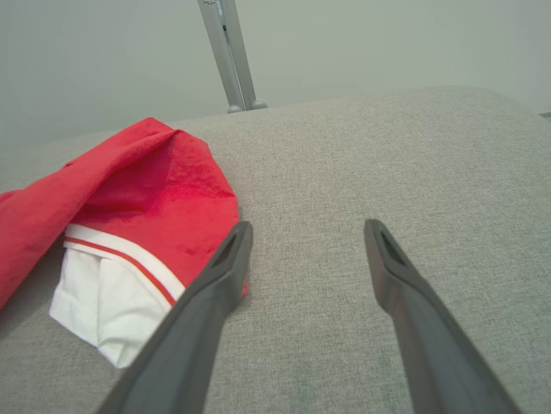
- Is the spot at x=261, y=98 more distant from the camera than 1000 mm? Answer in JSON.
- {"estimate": false}
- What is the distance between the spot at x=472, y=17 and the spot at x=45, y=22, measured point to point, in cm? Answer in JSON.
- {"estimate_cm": 86.1}
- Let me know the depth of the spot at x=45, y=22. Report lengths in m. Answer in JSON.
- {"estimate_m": 0.552}
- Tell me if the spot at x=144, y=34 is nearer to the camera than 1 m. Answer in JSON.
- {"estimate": true}
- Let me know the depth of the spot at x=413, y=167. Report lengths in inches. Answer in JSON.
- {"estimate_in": 10.5}
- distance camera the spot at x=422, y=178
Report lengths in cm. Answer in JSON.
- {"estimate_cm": 25.4}
